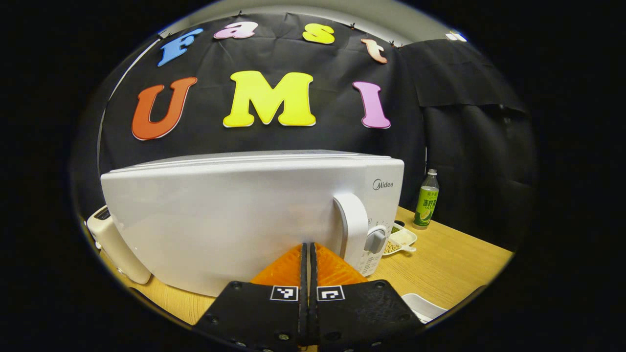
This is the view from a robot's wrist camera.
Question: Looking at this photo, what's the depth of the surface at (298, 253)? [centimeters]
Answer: 12.0cm

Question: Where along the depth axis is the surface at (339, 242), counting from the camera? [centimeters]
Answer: 14.8cm

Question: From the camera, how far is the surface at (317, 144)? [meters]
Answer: 0.550m

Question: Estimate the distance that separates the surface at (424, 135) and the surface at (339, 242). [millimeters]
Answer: 923mm

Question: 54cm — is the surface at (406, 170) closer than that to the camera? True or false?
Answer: false

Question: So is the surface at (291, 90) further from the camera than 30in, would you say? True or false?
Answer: false

